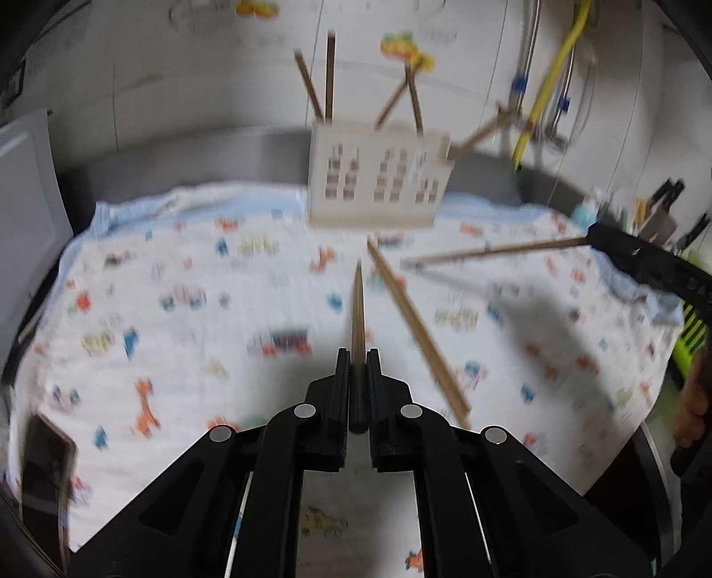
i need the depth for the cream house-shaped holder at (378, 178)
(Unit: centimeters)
32.1 cm.

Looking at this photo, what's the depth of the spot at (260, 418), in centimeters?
17.1 cm.

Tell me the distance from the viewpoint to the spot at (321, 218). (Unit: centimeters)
34.9 cm.

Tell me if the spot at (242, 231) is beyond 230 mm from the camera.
Yes.

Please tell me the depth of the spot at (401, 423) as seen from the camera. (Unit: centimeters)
7.1 cm.

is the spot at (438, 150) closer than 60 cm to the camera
Yes.

